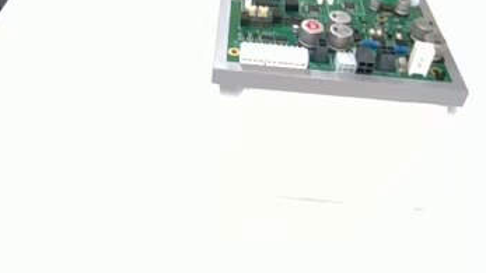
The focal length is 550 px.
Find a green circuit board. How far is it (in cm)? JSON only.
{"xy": [384, 28], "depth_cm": 48.4}
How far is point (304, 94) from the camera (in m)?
0.43
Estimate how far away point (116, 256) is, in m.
0.44
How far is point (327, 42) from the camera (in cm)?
44.9
